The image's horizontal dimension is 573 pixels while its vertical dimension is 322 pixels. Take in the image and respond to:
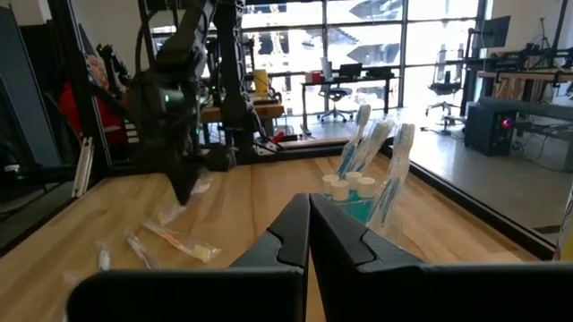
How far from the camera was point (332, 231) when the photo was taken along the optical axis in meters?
0.075

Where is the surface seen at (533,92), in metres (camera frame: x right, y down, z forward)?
(2.549, -0.678, 2.961)

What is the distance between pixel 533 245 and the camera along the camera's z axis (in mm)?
371

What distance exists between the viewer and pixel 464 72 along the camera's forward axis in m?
3.660

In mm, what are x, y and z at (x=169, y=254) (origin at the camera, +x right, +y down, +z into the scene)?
(-163, 136, 413)

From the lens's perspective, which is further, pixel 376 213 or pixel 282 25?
pixel 282 25

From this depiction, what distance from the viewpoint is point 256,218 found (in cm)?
49.5

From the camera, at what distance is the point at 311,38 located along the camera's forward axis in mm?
4264

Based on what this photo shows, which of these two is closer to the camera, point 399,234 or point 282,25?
point 399,234

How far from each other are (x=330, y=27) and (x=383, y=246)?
15.168 feet

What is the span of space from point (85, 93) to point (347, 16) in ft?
13.981

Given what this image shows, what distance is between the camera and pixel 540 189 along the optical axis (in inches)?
86.64

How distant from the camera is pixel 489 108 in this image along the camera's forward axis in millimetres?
2862

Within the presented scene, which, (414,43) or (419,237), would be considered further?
(414,43)

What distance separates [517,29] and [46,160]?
17.424ft

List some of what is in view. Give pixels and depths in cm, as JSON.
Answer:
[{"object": "station", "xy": [369, 182], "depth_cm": 37.3}]

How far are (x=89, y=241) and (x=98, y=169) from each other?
31.5 centimetres

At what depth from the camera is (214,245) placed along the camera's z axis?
1.404 ft
